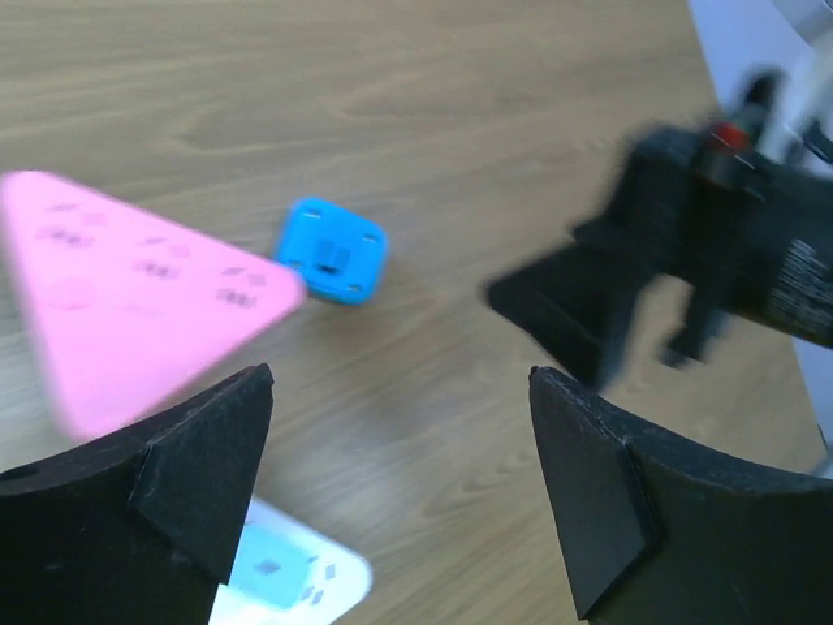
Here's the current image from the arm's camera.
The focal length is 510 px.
By how much, and which way, is the pink strip off to the side of the gripper?
=> Estimate: 140 millimeters to the left.
Looking down the gripper's axis, how far ahead of the tips is the blue plug?
=> Approx. 154 millimeters.
Left/right offset of the blue plug with respect to the end effector?
=> Should be 49 millimeters to the left.
how far is the pink strip in front of gripper along the direction its pointing
=> Approximately 85 millimeters.
